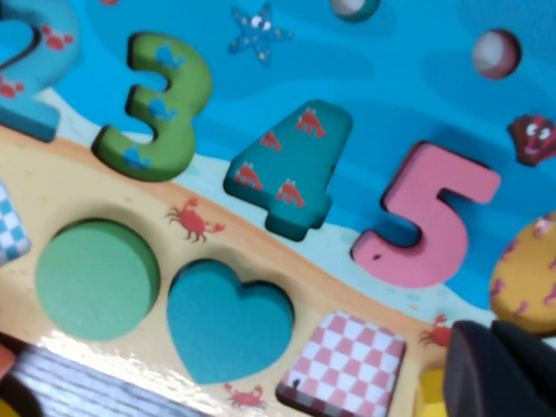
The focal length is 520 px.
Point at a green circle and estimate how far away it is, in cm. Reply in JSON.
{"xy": [97, 269], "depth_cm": 14.6}
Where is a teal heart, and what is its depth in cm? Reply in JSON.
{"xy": [230, 326], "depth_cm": 14.7}
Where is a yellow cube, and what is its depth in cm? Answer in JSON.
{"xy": [429, 401], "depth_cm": 14.2}
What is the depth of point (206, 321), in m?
0.15
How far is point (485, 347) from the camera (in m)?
0.10
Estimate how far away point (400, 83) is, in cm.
13.6
